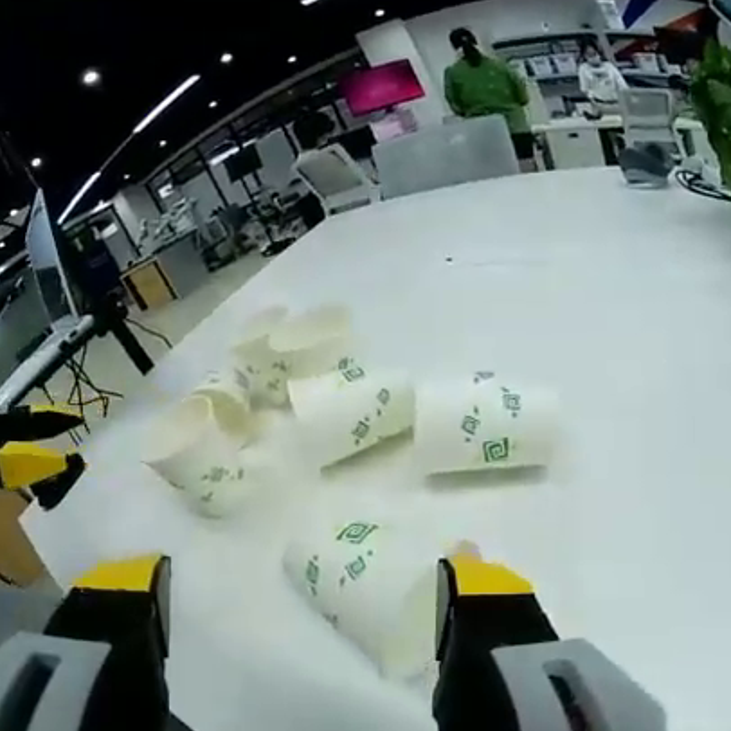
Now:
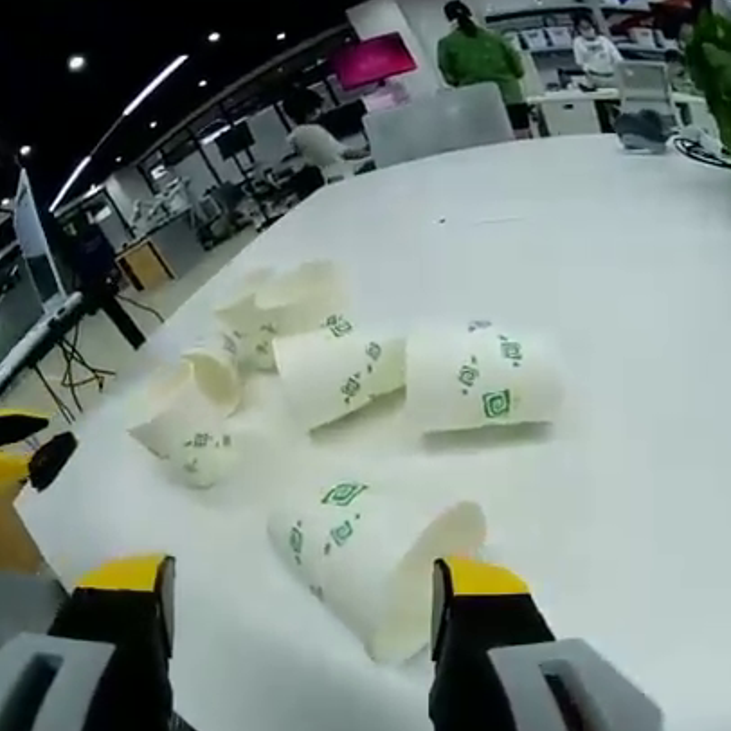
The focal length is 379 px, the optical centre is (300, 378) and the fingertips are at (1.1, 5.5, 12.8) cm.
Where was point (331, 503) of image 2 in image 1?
[345, 540]
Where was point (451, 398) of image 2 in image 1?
[454, 445]
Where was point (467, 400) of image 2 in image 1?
[469, 447]
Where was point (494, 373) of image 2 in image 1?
[494, 423]
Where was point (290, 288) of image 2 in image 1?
[305, 332]
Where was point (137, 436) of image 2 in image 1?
[155, 468]
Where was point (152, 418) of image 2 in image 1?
[171, 454]
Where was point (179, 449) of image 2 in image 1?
[195, 481]
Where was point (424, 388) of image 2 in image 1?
[430, 434]
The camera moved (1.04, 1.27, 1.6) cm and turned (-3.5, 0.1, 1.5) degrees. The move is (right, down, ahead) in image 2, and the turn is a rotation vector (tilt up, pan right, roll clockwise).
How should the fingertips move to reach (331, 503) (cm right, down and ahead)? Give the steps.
Match in image 1: (345, 540)
Lens distortion: too large to triangulate
Depth ≈ 15.5 cm
Right of the camera ≈ 1.3 cm
Down from the camera ≈ 5.3 cm
From the fingertips = (right, down, depth) - fingertips = (1.3, 5.3, 15.5) - (1.1, 5.5, 12.8) = (0.2, -0.2, 2.7) cm
Between the fingers? no
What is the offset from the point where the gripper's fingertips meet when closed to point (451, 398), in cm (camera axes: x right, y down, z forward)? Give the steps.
Match in image 1: (454, 445)
Lens distortion: too large to triangulate
Depth ≈ 19.0 cm
Right of the camera ≈ 8.0 cm
Down from the camera ≈ 1.1 cm
From the fingertips = (right, down, depth) - fingertips = (8.0, 1.1, 19.0) - (1.1, 5.5, 12.8) = (6.9, -4.4, 6.2) cm
Between the fingers? no
